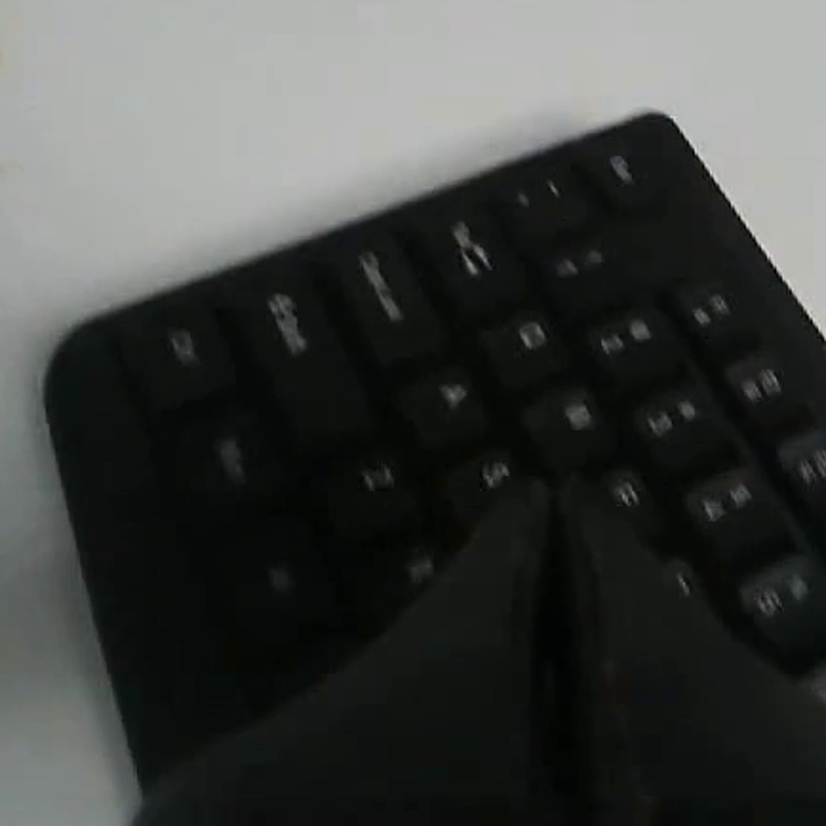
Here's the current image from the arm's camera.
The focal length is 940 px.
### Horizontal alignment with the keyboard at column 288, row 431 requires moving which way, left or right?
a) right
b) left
b

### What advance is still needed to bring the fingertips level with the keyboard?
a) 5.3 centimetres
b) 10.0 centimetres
a

